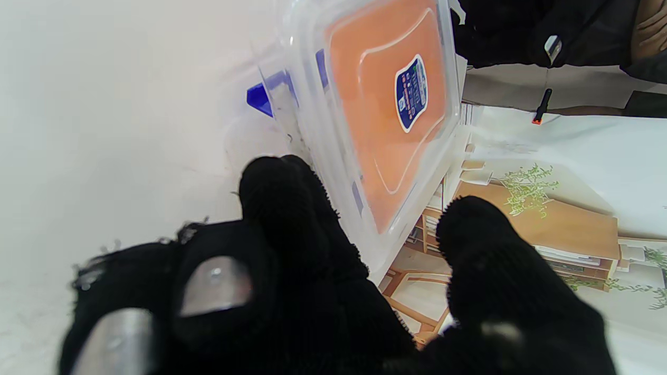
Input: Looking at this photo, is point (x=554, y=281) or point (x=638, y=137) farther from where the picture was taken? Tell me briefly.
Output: point (x=638, y=137)
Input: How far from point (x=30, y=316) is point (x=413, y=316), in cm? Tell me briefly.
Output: Around 57.4 cm, point to point.
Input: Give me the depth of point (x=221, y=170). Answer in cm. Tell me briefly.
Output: The camera is 19.1 cm from point (x=221, y=170).
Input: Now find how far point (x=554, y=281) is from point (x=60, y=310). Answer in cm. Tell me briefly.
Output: Roughly 20.0 cm.
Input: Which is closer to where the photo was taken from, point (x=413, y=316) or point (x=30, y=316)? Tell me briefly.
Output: Closer: point (x=30, y=316)
